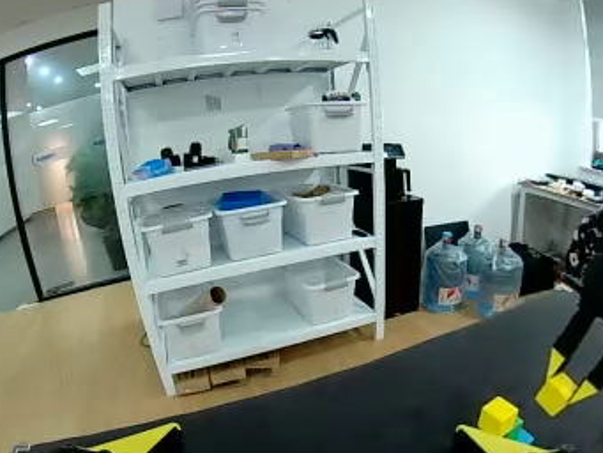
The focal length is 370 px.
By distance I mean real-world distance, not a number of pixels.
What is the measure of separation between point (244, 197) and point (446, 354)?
4.163 ft

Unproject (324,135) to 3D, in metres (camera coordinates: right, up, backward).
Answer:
(0.094, 0.389, -1.550)

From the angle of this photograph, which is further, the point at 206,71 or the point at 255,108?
the point at 255,108

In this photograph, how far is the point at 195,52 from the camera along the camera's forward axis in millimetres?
1477

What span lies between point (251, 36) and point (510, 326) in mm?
1412

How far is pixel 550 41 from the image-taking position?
7.701 ft

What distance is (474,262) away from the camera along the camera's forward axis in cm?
198.3

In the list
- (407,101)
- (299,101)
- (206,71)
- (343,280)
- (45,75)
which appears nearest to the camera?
(206,71)

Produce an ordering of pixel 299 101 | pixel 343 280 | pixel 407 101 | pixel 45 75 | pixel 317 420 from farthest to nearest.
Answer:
pixel 45 75, pixel 407 101, pixel 299 101, pixel 343 280, pixel 317 420

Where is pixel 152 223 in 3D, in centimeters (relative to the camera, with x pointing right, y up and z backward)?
(-60.3, 2.7, -143.9)

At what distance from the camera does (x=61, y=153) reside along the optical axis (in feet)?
8.108

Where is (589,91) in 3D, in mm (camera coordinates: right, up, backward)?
(2548, 1388, -2484)

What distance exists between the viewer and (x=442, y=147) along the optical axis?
2.265m

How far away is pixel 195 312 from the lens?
1.544 meters

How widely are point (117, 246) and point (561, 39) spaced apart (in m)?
4.143

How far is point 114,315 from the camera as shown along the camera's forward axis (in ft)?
7.529

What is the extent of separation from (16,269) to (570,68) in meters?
5.075

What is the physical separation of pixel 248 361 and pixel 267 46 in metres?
1.424

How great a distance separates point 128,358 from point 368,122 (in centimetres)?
183.8

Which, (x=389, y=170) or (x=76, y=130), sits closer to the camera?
(x=389, y=170)

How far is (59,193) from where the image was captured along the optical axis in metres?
2.536

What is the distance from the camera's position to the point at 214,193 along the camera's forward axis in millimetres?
1860

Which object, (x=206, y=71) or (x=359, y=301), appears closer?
(x=206, y=71)
